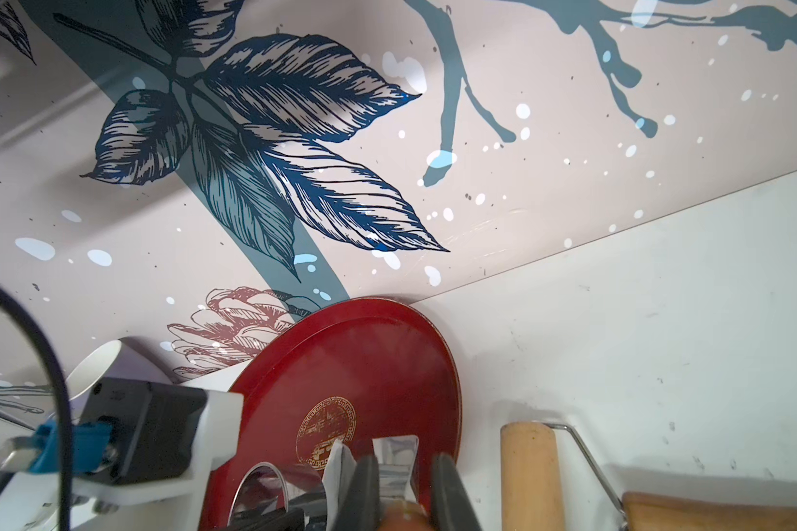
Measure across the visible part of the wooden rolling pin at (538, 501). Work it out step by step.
Real span ≈ 3.8 cm
Edges: (502, 503), (562, 500)
Span in the image = sqrt((562 - 502)^2 + (503 - 500)^2) = 60 px
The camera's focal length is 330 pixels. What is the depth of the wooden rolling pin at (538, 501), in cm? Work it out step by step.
Depth = focal length * real span / span in the image = 330 * 3.8 / 60 = 20.9 cm
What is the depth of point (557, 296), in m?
0.34
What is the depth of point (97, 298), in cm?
41.2
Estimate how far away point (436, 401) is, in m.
0.31
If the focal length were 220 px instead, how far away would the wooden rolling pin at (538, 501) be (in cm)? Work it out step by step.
Depth = focal length * real span / span in the image = 220 * 3.8 / 60 = 13.9 cm
